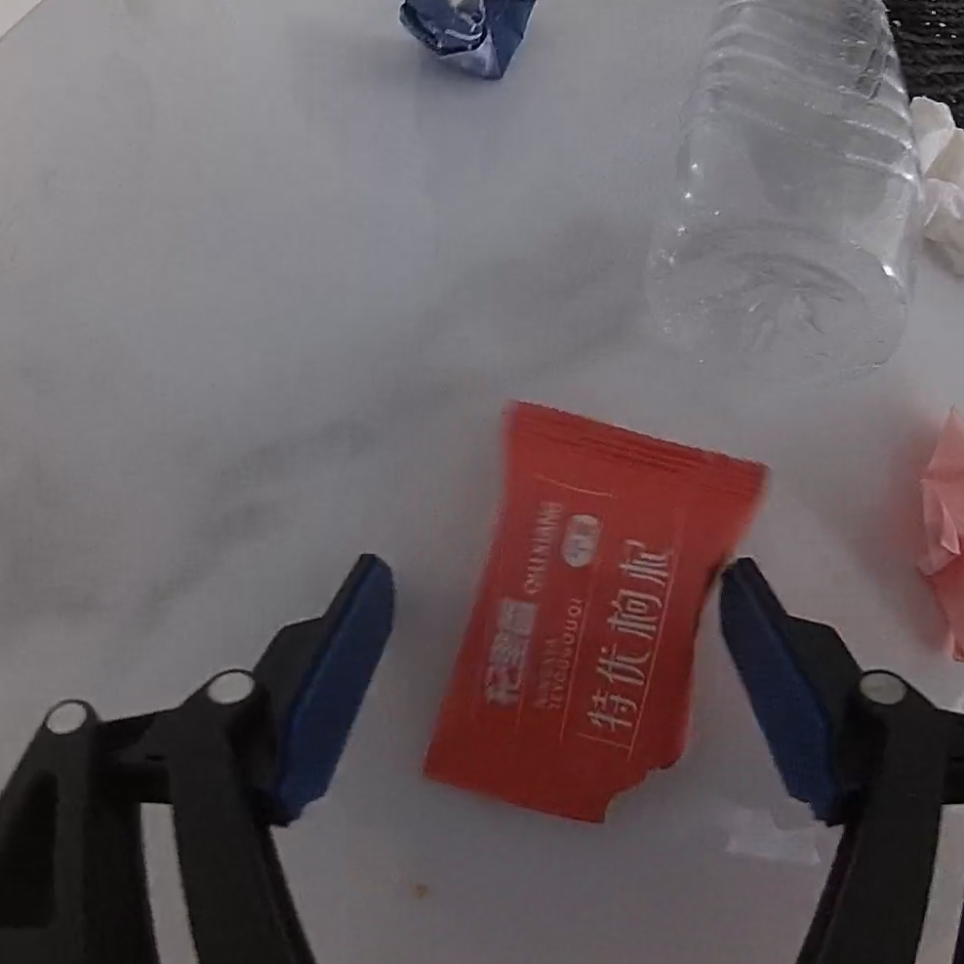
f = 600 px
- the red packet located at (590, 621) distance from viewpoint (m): 0.108
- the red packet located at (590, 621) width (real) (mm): 43
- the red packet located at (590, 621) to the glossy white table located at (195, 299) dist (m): 0.132
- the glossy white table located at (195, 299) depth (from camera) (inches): 5.6
